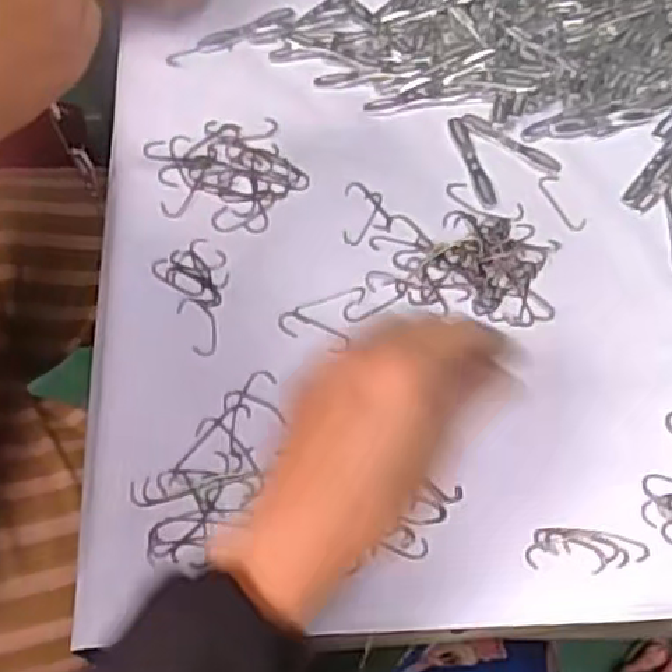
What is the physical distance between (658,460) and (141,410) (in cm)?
27.1

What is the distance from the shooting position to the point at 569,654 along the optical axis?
113.2cm

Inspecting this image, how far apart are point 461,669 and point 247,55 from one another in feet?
1.40

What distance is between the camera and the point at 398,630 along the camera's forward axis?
428 mm

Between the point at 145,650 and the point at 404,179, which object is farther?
the point at 404,179

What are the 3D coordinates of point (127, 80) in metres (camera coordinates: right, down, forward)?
(-0.134, -0.164, 0.586)

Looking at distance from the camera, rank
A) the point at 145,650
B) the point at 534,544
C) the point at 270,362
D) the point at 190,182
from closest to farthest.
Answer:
the point at 145,650
the point at 534,544
the point at 270,362
the point at 190,182

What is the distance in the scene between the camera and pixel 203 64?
58.6 cm

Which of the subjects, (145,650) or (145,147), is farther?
(145,147)

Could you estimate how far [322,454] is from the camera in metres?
0.33

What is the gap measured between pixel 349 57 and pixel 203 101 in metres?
0.10

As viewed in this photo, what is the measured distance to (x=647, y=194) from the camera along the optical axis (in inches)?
21.11

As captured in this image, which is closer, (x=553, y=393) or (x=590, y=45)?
(x=553, y=393)

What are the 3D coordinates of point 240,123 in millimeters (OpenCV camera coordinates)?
(-59, -132, 562)

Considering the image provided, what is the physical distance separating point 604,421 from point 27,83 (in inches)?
12.72

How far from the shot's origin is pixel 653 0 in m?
0.60

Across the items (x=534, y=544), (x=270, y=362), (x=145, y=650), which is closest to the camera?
(x=145, y=650)

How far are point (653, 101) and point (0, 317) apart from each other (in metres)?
0.46

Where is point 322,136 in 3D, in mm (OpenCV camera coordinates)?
(-8, -124, 558)

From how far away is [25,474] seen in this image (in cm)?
53.7

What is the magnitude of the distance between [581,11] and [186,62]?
265 mm

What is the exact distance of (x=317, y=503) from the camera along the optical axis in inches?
12.73

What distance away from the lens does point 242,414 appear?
18.72 inches
